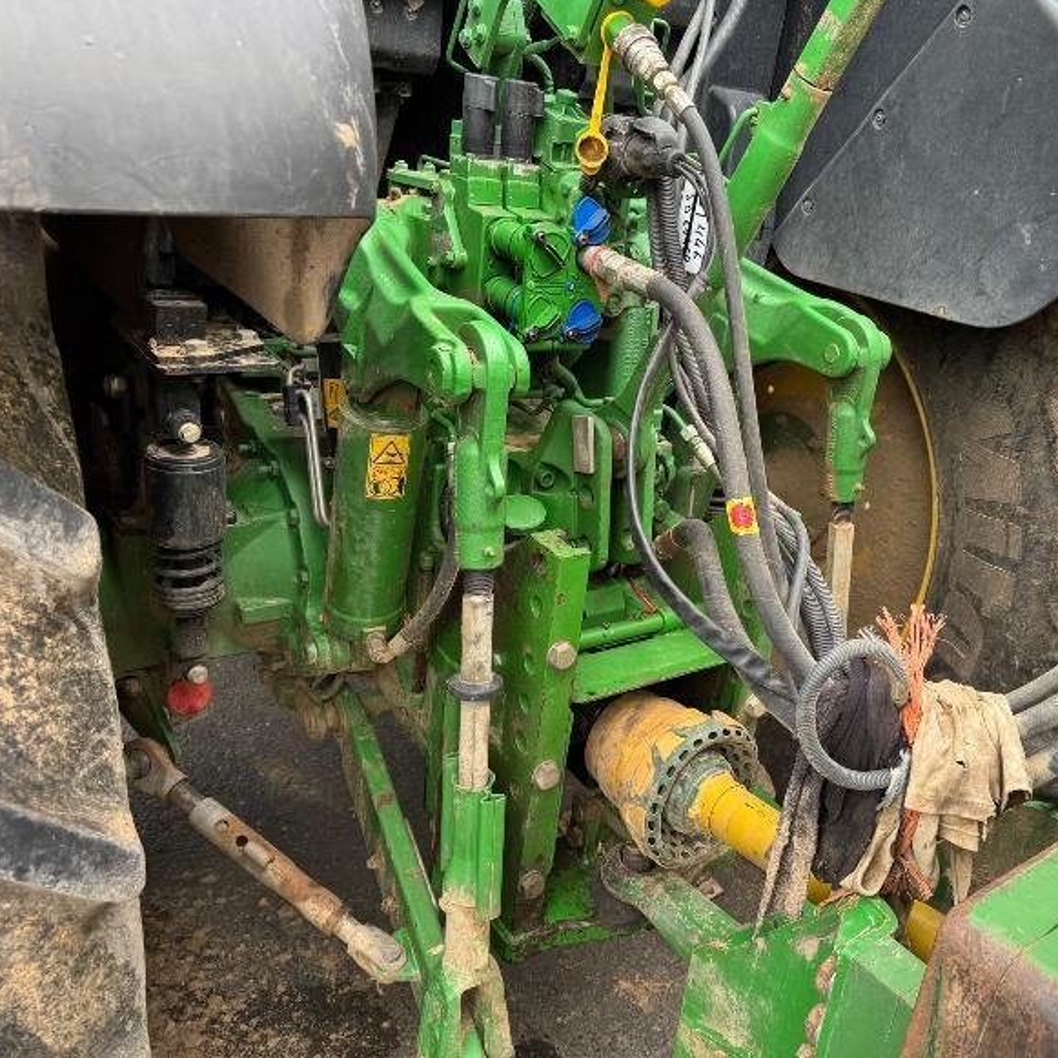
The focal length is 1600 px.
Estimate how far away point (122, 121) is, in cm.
131.5
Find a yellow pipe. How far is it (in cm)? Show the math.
Location: (742, 824)
Edges: (698, 785), (825, 898)
Size in pixels = √((825 - 698)² + (898 - 785)²) = 170 px
Actual size ≈ 21.6 cm
Distance = focal length × actual size / size in pixels = 1600 × 21.6 / 170 = 203.3 cm
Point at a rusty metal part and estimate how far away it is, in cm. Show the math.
Location: (264, 862)
Edges: (126, 745), (403, 975)
Size in pixels = √((403 - 126)² + (975 - 745)²) = 360 px
Actual size ≈ 49.6 cm
Distance = focal length × actual size / size in pixels = 1600 × 49.6 / 360 = 220.4 cm
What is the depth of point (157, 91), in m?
1.328
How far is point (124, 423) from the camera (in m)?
1.919
